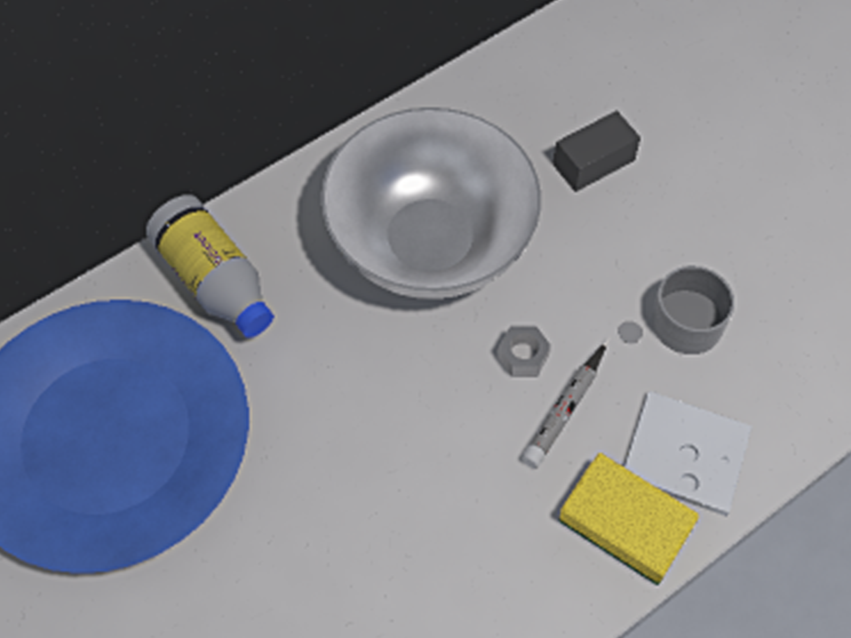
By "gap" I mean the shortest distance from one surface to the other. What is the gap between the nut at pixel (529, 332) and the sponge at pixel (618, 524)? Approx. 0.090 m
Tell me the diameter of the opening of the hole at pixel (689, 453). Approx. 0.016 m
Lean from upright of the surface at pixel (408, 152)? Approx. 37°
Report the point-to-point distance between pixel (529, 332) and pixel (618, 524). Approx. 0.180 m
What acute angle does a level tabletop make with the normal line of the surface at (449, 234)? Approx. 90°
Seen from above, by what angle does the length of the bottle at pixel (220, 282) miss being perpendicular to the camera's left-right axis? Approx. 40°
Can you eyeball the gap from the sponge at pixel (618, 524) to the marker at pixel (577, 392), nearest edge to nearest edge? Approx. 0.035 m
